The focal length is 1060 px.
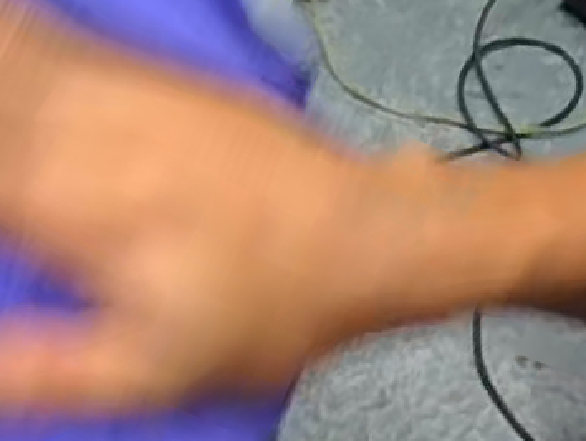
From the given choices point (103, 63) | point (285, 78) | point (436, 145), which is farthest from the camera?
point (436, 145)

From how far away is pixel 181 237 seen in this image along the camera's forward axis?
28.1 centimetres

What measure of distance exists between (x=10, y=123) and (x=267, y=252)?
0.074 m

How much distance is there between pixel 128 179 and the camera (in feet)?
0.925

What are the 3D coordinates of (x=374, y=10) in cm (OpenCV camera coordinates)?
(10.4, -26.6, 134.7)

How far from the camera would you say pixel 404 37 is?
1.328 m

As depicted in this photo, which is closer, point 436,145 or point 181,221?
point 181,221

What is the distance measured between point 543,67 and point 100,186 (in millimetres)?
1079

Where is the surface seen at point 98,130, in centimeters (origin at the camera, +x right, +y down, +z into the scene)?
(-5.2, -2.4, 28.6)

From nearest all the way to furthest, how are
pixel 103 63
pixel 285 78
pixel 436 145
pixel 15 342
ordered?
1. pixel 15 342
2. pixel 103 63
3. pixel 285 78
4. pixel 436 145

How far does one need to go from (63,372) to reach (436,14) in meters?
1.156

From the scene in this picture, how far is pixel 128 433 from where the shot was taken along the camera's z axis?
0.278 metres

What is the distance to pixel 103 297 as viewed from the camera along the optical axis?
27.5 centimetres

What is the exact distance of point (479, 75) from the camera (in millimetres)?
1279

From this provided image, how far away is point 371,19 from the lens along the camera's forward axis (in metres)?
1.341

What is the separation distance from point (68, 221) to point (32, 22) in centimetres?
5.6

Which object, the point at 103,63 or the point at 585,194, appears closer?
the point at 103,63

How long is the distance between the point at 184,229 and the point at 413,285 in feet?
0.223

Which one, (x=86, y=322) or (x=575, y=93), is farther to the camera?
(x=575, y=93)

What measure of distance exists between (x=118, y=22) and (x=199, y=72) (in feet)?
0.088

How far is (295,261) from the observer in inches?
11.40

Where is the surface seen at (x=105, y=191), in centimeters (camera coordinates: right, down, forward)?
(-4.9, -0.7, 27.8)

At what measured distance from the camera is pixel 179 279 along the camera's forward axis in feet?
0.916
